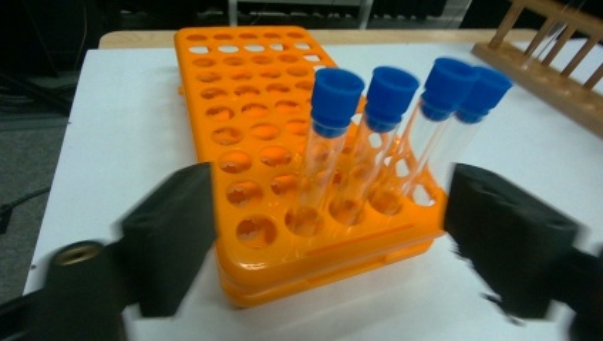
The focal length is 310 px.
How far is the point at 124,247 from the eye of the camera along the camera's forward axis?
0.062 metres

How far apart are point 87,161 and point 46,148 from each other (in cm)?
108.8

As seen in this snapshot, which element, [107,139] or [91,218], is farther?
[107,139]

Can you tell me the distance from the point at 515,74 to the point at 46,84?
1.466m

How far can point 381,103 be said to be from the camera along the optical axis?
104 mm

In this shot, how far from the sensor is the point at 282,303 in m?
0.164

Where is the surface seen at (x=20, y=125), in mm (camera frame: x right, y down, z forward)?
(-990, -161, 1080)

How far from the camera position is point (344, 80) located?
100mm

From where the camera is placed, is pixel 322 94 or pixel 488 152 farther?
pixel 488 152

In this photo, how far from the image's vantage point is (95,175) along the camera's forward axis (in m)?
0.208

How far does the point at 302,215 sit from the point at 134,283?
84 mm

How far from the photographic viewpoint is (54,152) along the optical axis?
1029mm

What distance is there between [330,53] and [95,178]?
0.295 metres

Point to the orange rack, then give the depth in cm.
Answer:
(255, 142), 17.9 cm

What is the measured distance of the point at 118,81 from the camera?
28.6 centimetres

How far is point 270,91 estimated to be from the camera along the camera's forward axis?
8.96 inches

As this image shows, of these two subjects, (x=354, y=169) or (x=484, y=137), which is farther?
(x=484, y=137)

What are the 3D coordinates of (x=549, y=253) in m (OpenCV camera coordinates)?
(0.050, 0.017, 0.062)
